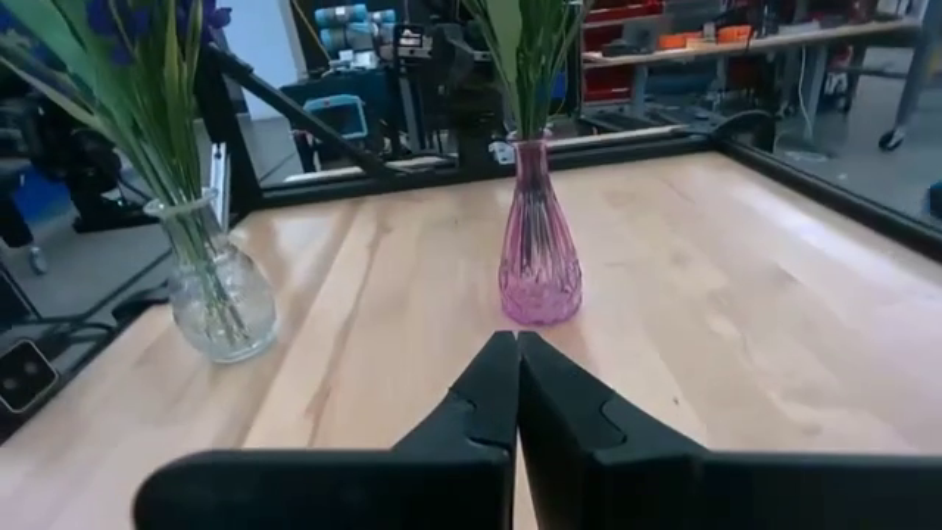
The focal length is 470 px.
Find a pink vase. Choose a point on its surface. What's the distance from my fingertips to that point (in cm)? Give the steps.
Where the fingertips would meet: pixel (518, 348), depth ≈ 10.9 cm
Pink vase: pixel (540, 273), depth ≈ 37.2 cm
Forward = object depth - fingertip depth = 37.2 - 10.9 = 26.3 cm
Right of the fingertips ≈ 4.3 cm
Down from the fingertips ≈ -1.4 cm
Total distance = √(forward² + right² + down²) = √(26.3² + 4.3² + (-1.4)²) = 26.7 cm
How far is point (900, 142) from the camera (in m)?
3.22
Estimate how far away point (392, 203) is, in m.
0.69
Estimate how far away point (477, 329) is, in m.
0.39
